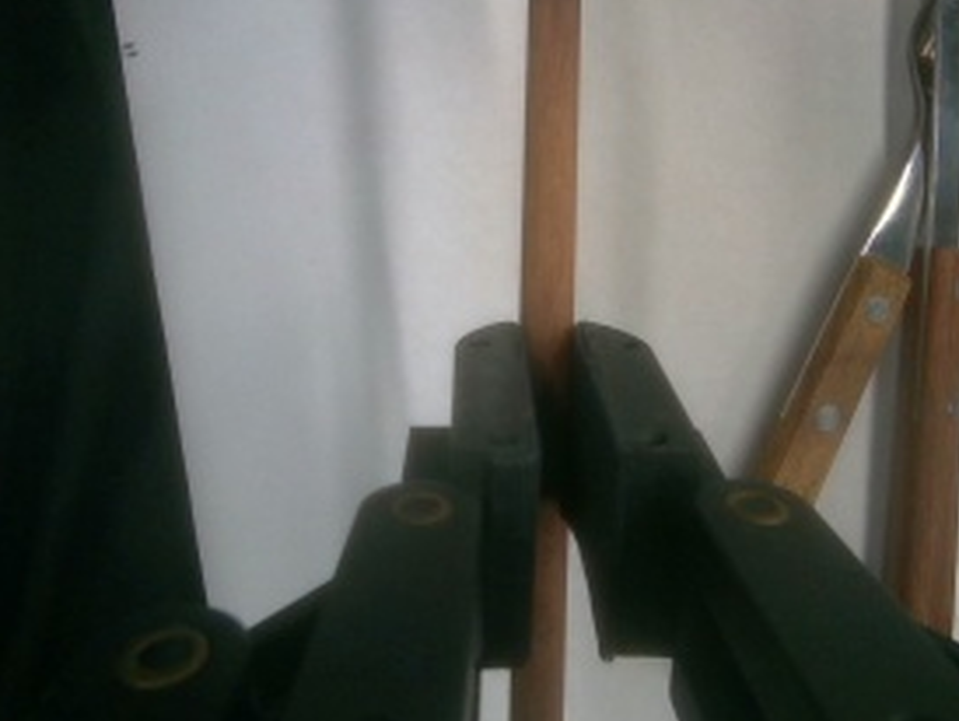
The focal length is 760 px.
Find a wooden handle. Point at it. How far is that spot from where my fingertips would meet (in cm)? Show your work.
Where the fingertips would meet: at (538, 377), depth ≈ 11.2 cm
Wooden handle: at (862, 320), depth ≈ 16.7 cm
Ahead = object depth - fingertip depth = 16.7 - 11.2 = 5.5 cm
Right of the fingertips ≈ 7.6 cm
Down from the fingertips ≈ -0.9 cm
Straight-line distance = sqrt(ahead^2 + right^2 + down^2) = sqrt(5.5^2 + 7.6^2 + (-0.9)^2) = 9.4 cm
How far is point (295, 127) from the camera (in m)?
0.155
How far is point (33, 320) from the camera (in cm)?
16.8
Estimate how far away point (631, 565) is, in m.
0.069
